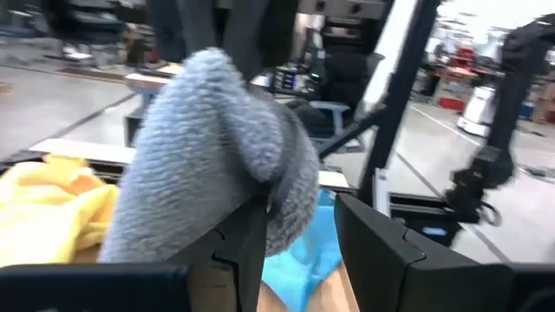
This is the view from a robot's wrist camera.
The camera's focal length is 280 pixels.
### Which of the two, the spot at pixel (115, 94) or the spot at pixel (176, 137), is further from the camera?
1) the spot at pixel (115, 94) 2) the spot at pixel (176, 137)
1)

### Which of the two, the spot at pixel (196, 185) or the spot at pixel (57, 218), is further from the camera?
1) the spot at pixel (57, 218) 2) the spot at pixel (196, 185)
1)

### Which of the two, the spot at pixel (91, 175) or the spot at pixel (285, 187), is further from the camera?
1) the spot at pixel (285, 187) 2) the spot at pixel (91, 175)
2)

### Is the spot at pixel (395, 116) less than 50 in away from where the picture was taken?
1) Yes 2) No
1)

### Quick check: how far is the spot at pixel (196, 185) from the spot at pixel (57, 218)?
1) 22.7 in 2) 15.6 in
2)

